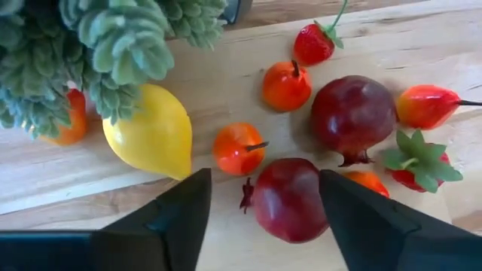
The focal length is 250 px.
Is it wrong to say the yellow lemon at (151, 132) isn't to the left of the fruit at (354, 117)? yes
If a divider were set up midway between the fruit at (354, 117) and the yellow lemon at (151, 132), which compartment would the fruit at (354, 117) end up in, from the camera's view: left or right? right
